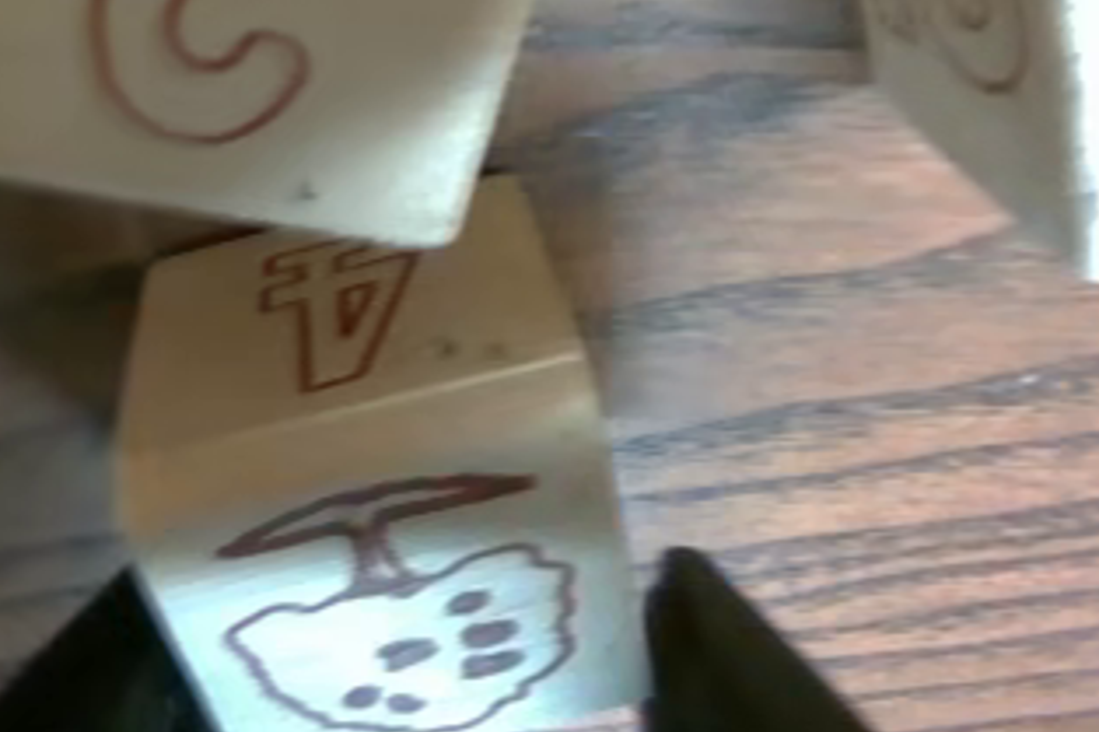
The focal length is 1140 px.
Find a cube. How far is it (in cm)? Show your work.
Location: (369, 509)
Edges: (135, 546), (604, 432)
Size in the image = sqrt((604 - 135)^2 + (546 - 432)^2) = 483 px
Physical size ≈ 3.2 cm
Distance = focal length * physical size / size in the image = 1140 * 3.2 / 483 = 7.6 cm
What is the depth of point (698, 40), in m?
0.089
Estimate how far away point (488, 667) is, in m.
0.083
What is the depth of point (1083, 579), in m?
0.124
